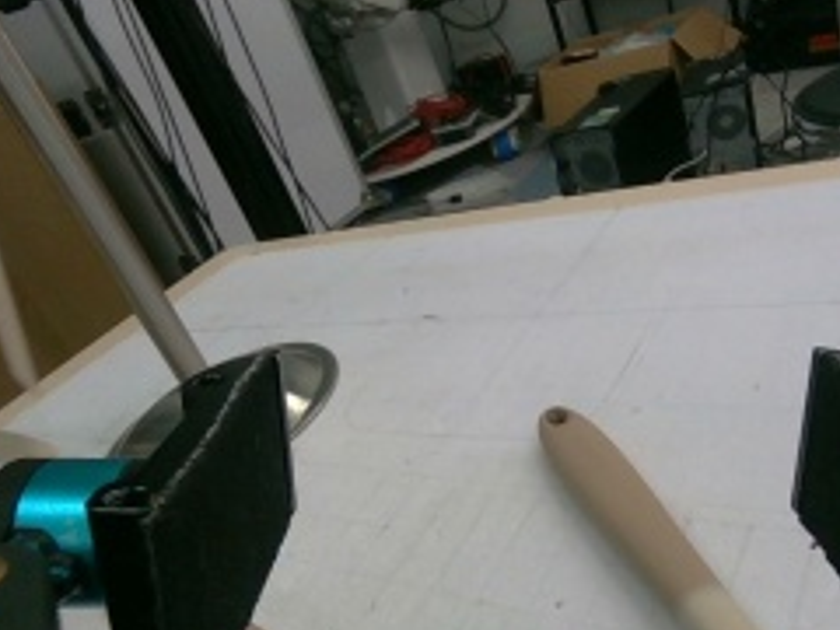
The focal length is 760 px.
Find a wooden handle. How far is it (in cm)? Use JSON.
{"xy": [607, 484], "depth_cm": 25.3}
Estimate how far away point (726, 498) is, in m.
0.253
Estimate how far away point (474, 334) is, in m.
0.416
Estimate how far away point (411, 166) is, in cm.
312.1
